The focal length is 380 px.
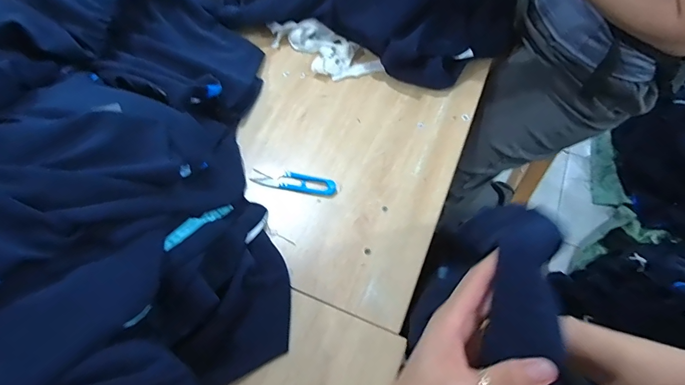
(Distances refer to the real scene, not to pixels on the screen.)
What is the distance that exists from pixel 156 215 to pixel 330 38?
16.88 inches

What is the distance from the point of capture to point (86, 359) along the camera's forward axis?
0.28 meters

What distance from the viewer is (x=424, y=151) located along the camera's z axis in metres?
0.57

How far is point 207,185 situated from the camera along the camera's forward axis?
451 mm

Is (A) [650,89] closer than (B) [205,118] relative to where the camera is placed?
No

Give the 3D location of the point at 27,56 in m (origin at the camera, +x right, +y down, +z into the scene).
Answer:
(-0.370, -0.160, 0.450)

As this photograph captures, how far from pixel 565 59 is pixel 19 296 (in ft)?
2.46

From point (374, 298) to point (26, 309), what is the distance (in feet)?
1.09

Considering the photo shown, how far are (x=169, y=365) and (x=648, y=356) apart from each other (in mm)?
416

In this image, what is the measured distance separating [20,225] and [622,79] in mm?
773

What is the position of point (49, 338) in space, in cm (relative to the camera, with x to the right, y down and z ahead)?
(-20.8, 10.4, 27.3)

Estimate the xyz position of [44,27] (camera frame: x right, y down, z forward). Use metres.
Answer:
(-0.360, -0.200, 0.462)

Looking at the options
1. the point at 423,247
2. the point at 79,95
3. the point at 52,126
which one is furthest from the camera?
the point at 423,247

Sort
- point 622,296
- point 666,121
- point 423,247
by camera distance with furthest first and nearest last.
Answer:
point 666,121
point 622,296
point 423,247

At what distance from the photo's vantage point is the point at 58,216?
0.30 metres

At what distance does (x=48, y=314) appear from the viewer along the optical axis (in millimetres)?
277

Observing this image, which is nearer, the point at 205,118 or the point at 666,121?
the point at 205,118

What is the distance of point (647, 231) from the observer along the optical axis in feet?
4.38

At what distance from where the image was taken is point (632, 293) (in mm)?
1034

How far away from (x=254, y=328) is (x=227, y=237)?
0.11 m

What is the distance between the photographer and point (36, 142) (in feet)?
1.03

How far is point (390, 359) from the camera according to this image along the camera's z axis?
443mm

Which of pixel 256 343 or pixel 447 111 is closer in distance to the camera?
pixel 256 343
